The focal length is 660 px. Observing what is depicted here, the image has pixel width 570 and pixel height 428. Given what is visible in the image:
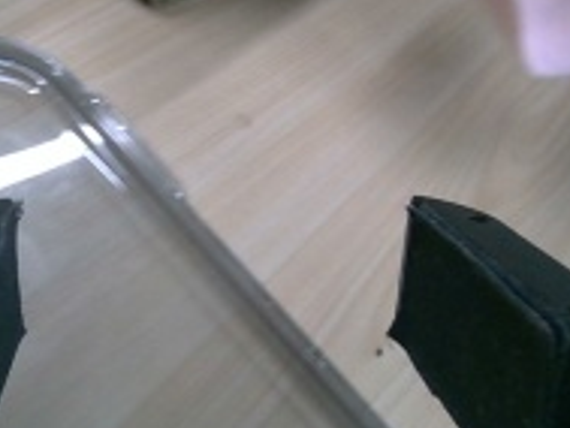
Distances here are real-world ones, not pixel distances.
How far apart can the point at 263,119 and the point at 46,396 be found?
11.9 cm

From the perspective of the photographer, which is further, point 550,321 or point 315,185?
point 315,185

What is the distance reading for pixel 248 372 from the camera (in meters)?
0.18

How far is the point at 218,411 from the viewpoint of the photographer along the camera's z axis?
0.17m

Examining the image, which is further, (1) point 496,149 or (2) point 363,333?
(1) point 496,149

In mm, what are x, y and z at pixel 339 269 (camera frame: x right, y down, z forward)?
(16, 18, 215)

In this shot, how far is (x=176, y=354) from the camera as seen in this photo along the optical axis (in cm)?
17.1

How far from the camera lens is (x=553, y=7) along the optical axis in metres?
0.23

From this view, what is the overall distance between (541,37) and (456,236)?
15.8 centimetres

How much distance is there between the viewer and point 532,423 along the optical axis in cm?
7.8

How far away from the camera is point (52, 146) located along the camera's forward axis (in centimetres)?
17.7

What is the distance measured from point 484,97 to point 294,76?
9.6cm

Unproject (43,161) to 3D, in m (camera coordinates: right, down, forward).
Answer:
(-0.067, -0.015, 0.173)

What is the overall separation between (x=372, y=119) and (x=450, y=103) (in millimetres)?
46

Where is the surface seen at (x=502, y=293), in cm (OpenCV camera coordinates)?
(2.4, 0.9, 8.2)

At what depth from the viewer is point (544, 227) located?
0.917 feet

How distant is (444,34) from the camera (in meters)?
0.30

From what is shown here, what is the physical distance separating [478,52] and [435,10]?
1.04 inches

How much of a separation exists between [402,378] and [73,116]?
0.415 ft

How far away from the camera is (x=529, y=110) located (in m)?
0.31

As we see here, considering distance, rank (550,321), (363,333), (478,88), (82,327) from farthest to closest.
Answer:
(478,88), (363,333), (82,327), (550,321)

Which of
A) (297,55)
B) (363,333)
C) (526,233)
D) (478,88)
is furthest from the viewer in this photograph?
(478,88)
